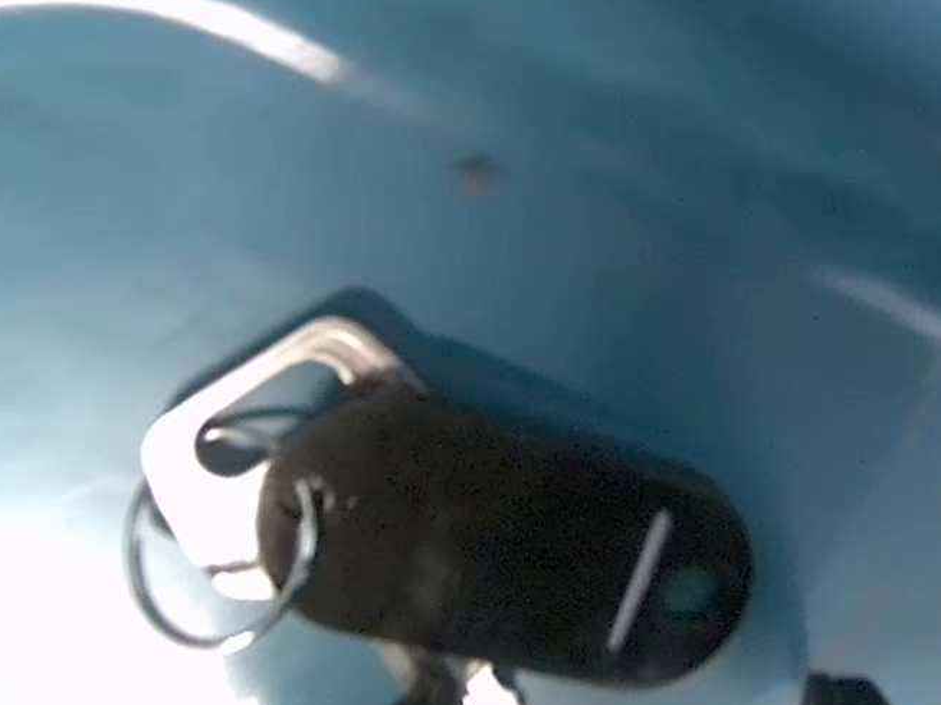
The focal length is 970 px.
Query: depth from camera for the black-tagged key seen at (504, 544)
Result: 3.6 inches
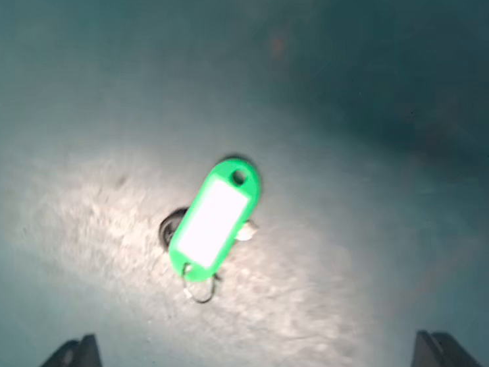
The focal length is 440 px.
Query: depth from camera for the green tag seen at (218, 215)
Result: 7.2 inches
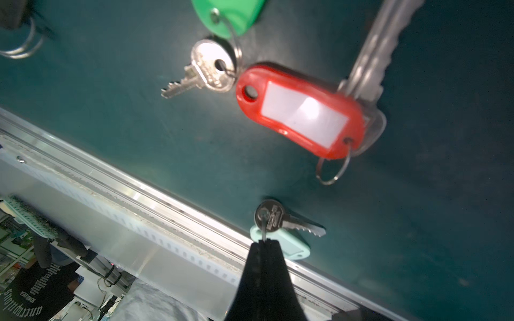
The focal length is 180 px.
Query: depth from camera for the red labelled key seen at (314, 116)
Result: 2.6 inches
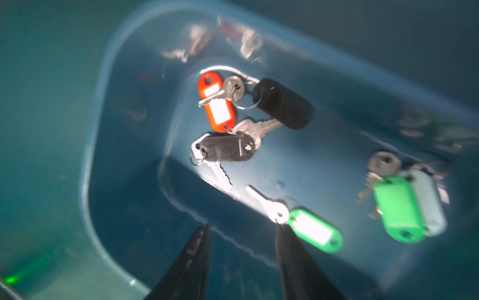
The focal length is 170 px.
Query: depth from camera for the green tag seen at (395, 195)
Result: 4.8 inches
